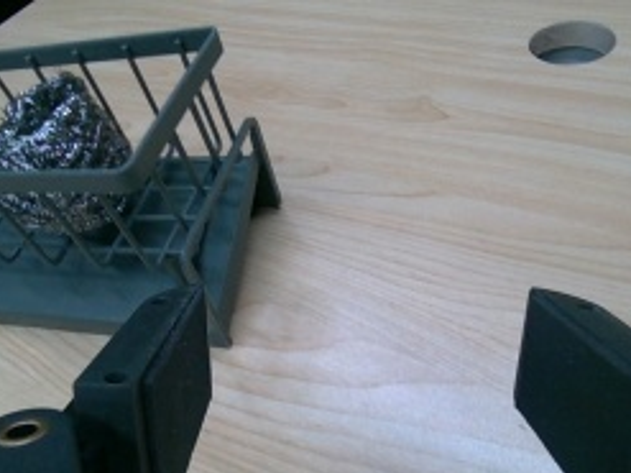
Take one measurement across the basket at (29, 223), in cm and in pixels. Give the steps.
True size ~ 13.1 cm
Edges: (29, 49), (29, 323)
Size in pixels = 323 - 49 = 274 px
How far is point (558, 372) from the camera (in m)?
0.089
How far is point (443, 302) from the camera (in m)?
0.246
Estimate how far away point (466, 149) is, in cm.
30.2
